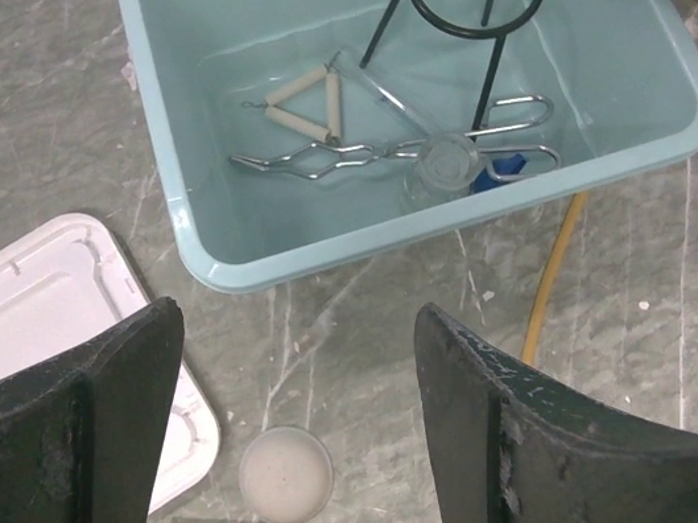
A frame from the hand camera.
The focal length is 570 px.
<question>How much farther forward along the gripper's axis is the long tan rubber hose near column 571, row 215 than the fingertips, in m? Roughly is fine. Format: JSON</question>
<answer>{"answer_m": 0.21}</answer>
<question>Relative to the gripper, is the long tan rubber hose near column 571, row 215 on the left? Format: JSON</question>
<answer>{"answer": false}</answer>
